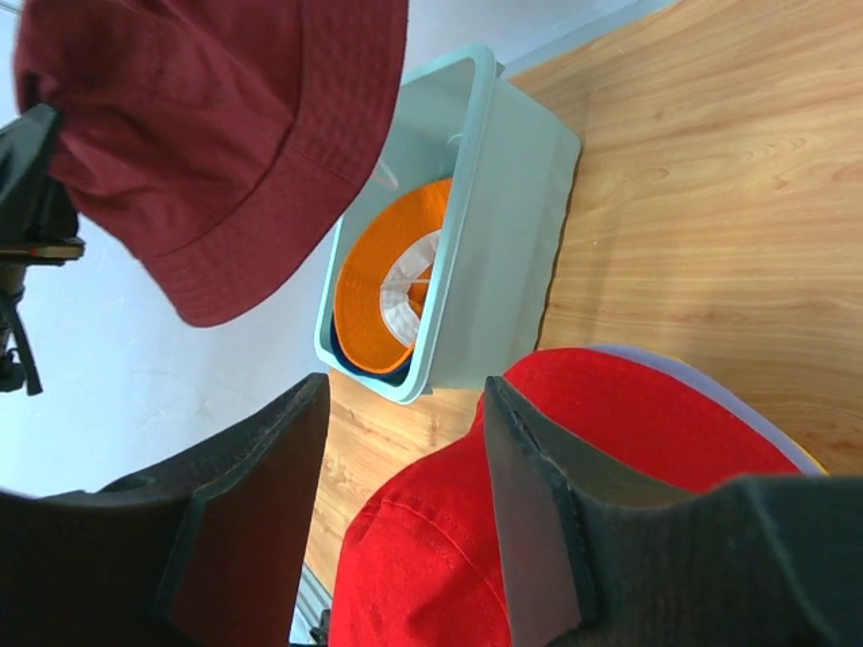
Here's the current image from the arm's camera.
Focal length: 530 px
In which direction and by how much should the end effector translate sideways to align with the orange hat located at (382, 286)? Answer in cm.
4.3 centimetres to the left, roughly.
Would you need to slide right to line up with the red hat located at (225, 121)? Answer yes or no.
No
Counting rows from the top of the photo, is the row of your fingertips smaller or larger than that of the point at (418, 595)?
The row number is smaller for the fingertips.
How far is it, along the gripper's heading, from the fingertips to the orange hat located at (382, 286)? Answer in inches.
About 12.6 inches, forward only.
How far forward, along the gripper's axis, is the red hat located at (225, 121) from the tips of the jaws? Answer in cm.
18.3 centimetres forward.
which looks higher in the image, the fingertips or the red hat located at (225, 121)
In the image, the red hat located at (225, 121) appears higher than the fingertips.
